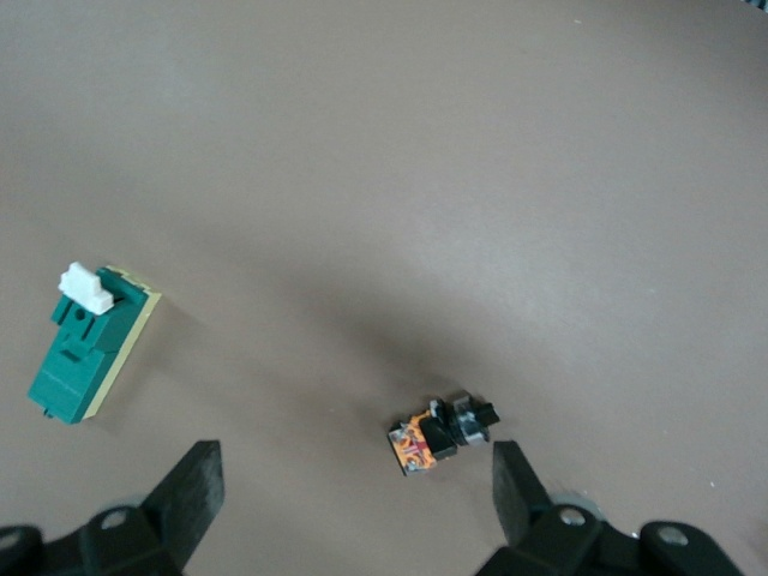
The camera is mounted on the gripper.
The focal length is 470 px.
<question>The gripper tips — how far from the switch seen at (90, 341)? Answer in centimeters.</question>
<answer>26.6</answer>
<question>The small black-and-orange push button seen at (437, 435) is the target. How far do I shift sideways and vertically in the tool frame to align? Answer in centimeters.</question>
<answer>4.7 to the right, then 6.0 down</answer>
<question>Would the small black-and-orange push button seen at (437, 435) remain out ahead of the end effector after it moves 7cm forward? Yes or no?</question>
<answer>yes</answer>
